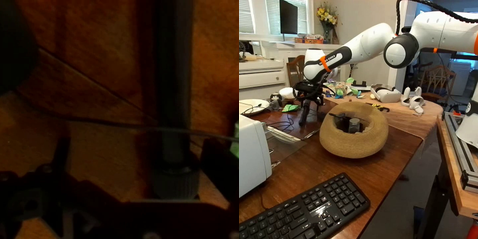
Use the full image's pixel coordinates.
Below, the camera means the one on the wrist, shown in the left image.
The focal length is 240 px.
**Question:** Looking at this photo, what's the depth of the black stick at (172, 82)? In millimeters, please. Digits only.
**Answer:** 152

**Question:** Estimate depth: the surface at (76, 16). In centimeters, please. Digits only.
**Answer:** 13.0

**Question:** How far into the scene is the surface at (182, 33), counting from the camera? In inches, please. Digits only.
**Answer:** 5.5

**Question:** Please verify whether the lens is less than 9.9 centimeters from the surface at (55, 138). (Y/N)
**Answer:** N

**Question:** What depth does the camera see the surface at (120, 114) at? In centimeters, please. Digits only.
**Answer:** 16.4

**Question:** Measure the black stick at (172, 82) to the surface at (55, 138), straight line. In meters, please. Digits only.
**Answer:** 0.082

